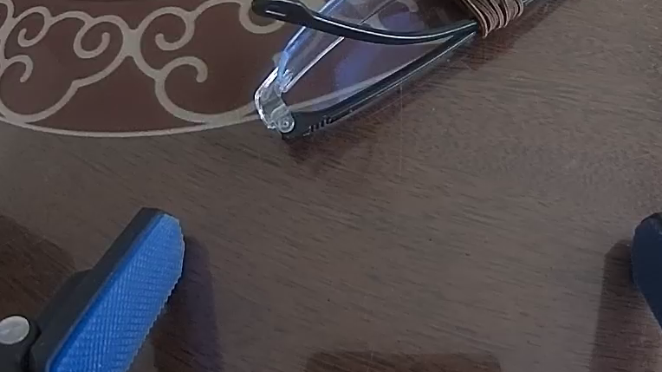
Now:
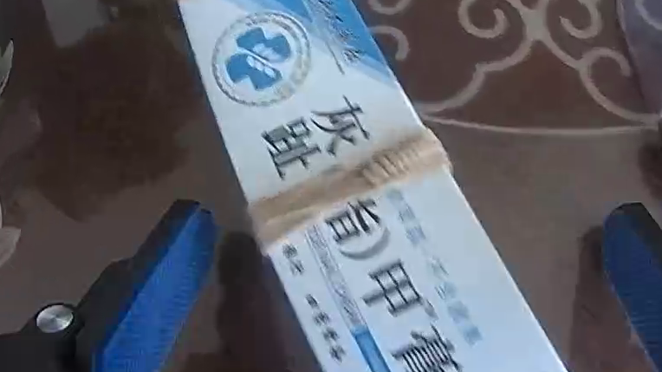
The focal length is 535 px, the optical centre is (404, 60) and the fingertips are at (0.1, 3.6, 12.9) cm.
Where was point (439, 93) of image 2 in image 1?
[249, 94]
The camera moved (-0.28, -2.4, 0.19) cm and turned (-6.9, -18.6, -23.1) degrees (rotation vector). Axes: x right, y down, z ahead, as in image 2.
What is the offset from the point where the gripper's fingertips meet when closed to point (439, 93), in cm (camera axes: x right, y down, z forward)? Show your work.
Same point in image 1: (249, 94)
Lens distortion: small
Without the rotation = (249, 94) rotated by (6.9, 18.6, 23.1) degrees = (434, 3)
Shift in y = 3 − 93 = -90 px
Pixels from centre = 3 − 60 = -57 px
Depth = (focal length × move down − pixels from centre × move ahead) / shift = (535 × (-2.4) − (-57) × 0.19) / (-90) = (-1284 − (-10.83)) / (-90) = -1273.17 / (-90) = 14.1 cm
Right of the camera = (x − centre x) × depth / focal length = (439 − 404) × 14.1 / 535 = 0.9 cm
Down from the camera = (y − centre y) × depth / focal length = (93 − 60) × 14.1 / 535 = 0.9 cm
From the fingertips = (right, down, depth) − fingertips = (0.9, 0.9, 14.1) − (0.1, 3.6, 12.9) = (0.8, -2.7, 1.2) cm
Would the fingertips close on that exact spot? no
